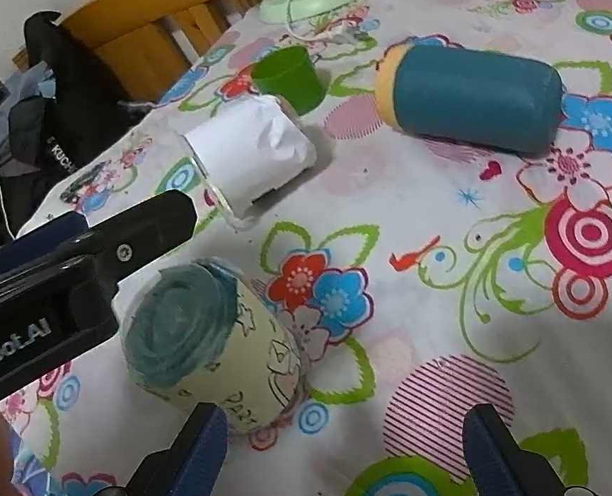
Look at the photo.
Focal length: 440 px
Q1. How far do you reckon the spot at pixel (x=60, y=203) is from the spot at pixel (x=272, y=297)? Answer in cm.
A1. 52.6

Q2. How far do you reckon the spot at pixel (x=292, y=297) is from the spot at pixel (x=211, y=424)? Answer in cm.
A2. 14.6

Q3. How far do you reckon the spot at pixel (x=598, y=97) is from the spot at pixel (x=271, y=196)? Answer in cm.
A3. 25.1

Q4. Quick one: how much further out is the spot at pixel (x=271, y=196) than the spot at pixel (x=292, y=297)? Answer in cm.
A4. 6.1

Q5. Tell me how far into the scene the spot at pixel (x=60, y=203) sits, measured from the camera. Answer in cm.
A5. 61.1

